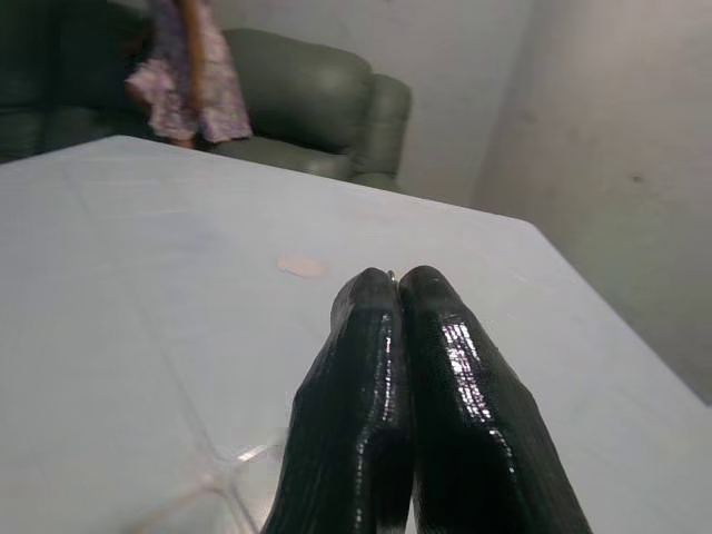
Measured from the camera, is the spot at pixel [674, 36] farther than the spot at pixel [305, 327]?
=> yep
the depth at the spot at pixel [187, 245]? (Unit: m) Answer in a sentence.
=> Measured from the camera, the spot at pixel [187, 245] is 0.457 m away.
What distance is the spot at pixel [194, 455] from the camera at? (Unit: m) Answer in a sentence.
=> The spot at pixel [194, 455] has a depth from the camera of 0.232 m.
For my depth test, please say which of the spot at pixel [167, 90] and the spot at pixel [257, 481] is the farther object. Answer in a sentence.
=> Between the spot at pixel [257, 481] and the spot at pixel [167, 90], the one that lies farther from the camera is the spot at pixel [167, 90].
the depth at the spot at pixel [141, 366]? (Unit: m) Answer in a sentence.
=> The scene depth at the spot at pixel [141, 366] is 0.285 m.
How far would I have to move to get from the spot at pixel [674, 36] to the spot at pixel [194, 455] in a straight line? (Unit: m) Answer in a sentence.
=> The actual distance between the spot at pixel [674, 36] and the spot at pixel [194, 455] is close to 1.108 m.
